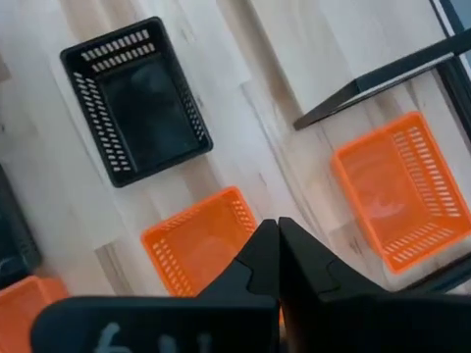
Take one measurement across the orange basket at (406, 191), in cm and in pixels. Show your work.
True span ≈ 11.8 cm
Edge pixels: (357, 217), (449, 168)
Span in the image = √((449 - 357)² + (217 - 168)²) = 104 px
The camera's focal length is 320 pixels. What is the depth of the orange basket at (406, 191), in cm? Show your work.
Distance from the camera = focal length × true span / span in the image = 320 × 11.8 / 104 = 36.3 cm
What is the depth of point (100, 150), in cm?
32.3
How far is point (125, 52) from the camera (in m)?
0.364
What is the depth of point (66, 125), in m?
0.377
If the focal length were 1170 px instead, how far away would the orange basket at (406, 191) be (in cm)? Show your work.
Distance from the camera = focal length × true span / span in the image = 1170 × 11.8 / 104 = 132.8 cm
